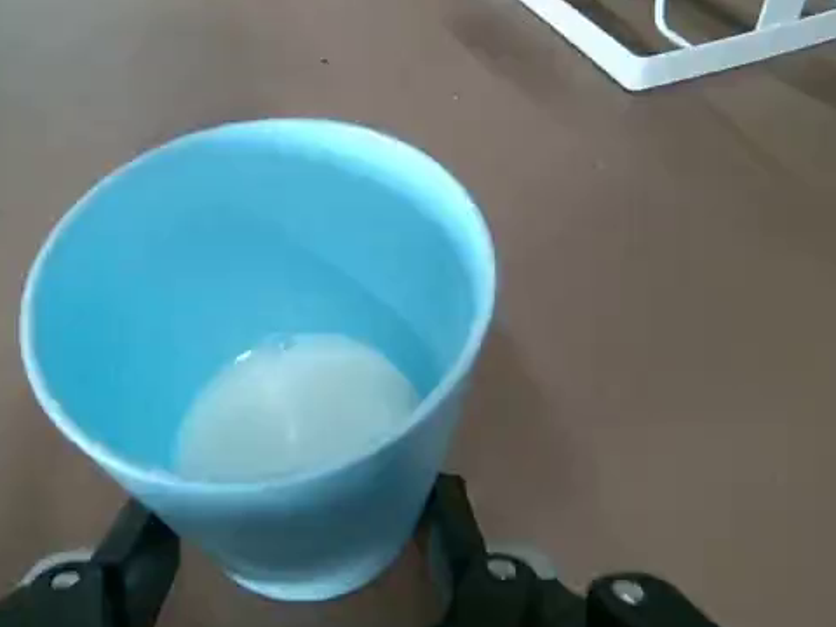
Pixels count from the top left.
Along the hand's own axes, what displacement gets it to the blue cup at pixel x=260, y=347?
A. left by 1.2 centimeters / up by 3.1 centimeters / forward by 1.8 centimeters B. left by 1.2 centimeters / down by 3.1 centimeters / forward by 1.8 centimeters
A
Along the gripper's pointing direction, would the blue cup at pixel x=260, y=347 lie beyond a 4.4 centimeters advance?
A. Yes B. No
B
